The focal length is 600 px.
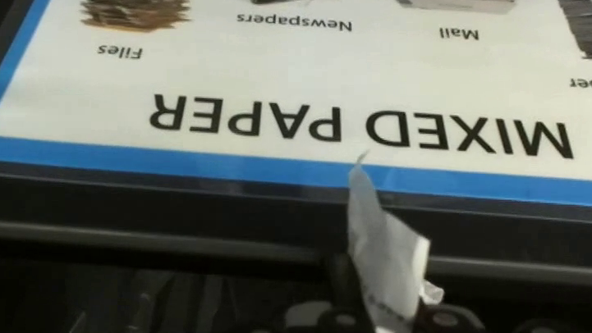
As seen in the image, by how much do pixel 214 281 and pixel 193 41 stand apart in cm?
38.2

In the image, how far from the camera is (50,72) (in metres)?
0.220

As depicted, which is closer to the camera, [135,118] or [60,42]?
[135,118]

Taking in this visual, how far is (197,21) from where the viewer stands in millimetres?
249

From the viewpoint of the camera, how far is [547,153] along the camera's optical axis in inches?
8.45

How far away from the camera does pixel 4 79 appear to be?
215 millimetres

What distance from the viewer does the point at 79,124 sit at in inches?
8.02

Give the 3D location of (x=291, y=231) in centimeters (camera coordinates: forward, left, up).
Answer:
(18.3, 0.1, -2.0)

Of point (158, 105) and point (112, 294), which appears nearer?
point (158, 105)

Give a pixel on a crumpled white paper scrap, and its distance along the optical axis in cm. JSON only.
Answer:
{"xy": [391, 256], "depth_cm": 14.9}

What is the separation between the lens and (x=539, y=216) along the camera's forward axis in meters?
0.195

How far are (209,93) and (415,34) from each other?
0.092 metres

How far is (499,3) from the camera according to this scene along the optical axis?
0.276 m

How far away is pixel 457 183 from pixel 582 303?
0.172 ft

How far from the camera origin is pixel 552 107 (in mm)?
231

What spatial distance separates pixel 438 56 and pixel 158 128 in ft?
0.376

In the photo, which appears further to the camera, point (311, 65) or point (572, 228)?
point (311, 65)

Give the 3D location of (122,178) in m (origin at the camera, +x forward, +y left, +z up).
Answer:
(0.190, 0.056, -0.004)
